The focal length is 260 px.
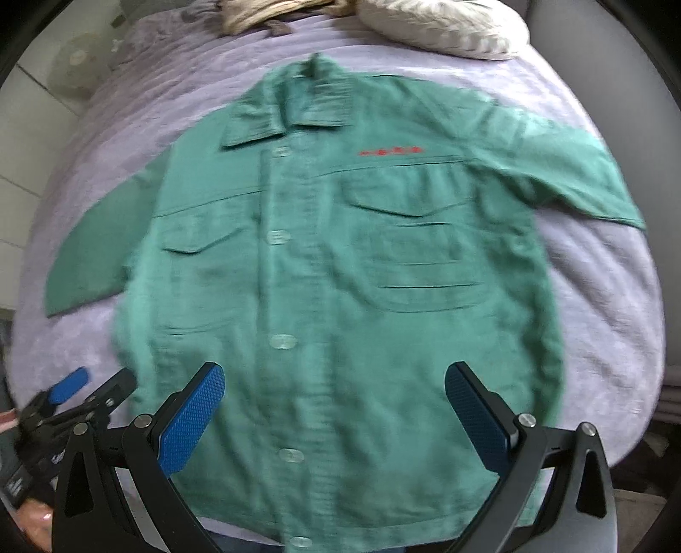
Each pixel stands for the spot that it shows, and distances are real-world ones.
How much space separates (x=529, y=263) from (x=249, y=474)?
13.24 inches

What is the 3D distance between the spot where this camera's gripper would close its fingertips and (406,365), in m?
0.090

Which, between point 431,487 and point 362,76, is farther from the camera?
point 362,76

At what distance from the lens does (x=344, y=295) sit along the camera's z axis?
0.762ft

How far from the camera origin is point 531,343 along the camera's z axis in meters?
0.194

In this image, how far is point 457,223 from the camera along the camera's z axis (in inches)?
9.33

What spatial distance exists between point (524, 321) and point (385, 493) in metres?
0.197

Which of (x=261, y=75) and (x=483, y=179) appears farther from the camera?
(x=261, y=75)

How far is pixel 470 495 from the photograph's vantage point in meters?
0.157

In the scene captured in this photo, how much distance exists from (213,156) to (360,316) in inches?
11.16

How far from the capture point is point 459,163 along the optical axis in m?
0.248

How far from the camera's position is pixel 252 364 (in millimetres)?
212

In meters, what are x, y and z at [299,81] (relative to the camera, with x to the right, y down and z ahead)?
(-0.050, -0.298, 0.288)

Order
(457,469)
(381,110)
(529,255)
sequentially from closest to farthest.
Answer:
(457,469) → (529,255) → (381,110)

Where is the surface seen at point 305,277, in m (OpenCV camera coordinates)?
(-0.027, -0.011, 0.243)

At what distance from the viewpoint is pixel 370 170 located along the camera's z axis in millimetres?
259

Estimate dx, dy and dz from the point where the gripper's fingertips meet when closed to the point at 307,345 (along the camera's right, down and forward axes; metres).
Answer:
(-0.023, 0.009, 0.084)

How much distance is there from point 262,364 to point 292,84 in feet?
1.191

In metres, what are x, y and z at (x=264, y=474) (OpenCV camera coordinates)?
(-0.062, 0.162, 0.185)

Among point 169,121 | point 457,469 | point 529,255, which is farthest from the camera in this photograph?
point 169,121

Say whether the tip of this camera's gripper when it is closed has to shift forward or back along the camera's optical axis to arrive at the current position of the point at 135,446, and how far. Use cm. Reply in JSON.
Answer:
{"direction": "back", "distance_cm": 7.8}

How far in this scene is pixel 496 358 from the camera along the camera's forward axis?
198 mm

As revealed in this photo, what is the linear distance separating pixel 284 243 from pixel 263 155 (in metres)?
0.128

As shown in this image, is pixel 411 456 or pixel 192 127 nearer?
pixel 411 456

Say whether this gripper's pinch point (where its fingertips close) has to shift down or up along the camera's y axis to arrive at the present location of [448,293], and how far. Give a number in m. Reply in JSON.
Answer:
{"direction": "up", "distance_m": 0.034}

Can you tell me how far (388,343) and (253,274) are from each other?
14.3 cm

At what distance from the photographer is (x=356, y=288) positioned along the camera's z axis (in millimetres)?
233
